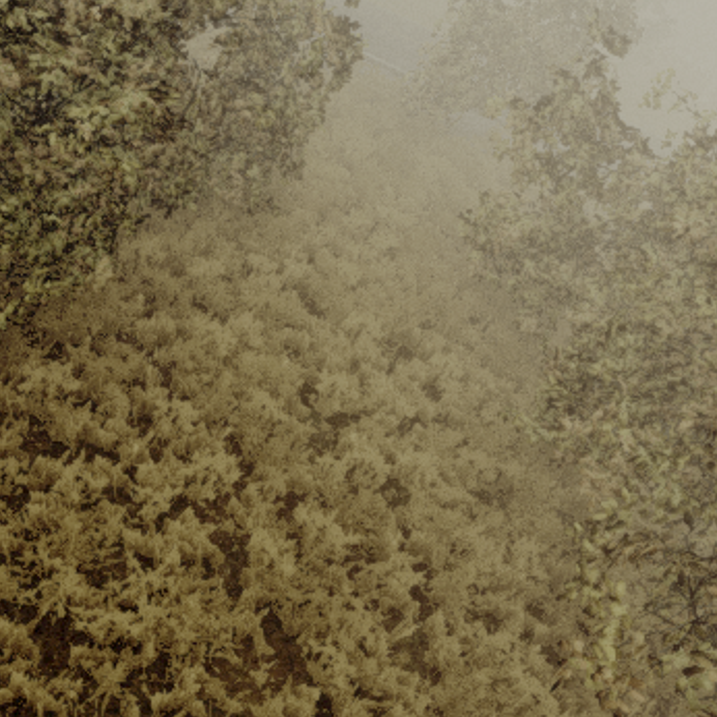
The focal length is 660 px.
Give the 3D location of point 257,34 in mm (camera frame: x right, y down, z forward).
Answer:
(-1078, -3388, 6827)

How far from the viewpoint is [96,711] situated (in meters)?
4.65

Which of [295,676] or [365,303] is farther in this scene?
[365,303]

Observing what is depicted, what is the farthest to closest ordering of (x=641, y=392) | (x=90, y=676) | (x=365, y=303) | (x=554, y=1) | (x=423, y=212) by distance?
(x=554, y=1) → (x=423, y=212) → (x=365, y=303) → (x=641, y=392) → (x=90, y=676)

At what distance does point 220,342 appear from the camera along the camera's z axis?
791 centimetres

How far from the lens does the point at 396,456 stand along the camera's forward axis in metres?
7.88

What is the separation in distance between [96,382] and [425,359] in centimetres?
499

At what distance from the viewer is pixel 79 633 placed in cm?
521

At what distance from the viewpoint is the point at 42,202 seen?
19.6ft

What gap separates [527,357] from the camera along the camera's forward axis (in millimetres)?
10183

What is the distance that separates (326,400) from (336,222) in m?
4.58

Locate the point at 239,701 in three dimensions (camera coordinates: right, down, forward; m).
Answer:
(-1.01, 2.83, 5.40)

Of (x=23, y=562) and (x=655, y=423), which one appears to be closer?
(x=23, y=562)

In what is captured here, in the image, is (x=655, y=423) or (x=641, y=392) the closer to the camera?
(x=655, y=423)

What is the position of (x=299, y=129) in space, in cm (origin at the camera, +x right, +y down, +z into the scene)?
(-92, -340, 977)

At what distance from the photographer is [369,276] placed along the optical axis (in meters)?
10.5

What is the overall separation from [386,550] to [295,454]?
1.42m

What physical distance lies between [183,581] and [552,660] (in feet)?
13.0

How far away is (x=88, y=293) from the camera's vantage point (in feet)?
25.2

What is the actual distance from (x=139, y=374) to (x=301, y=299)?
3.23 m

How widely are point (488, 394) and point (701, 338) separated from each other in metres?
3.04

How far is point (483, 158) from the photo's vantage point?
16821mm

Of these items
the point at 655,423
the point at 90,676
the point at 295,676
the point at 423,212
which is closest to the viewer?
the point at 90,676
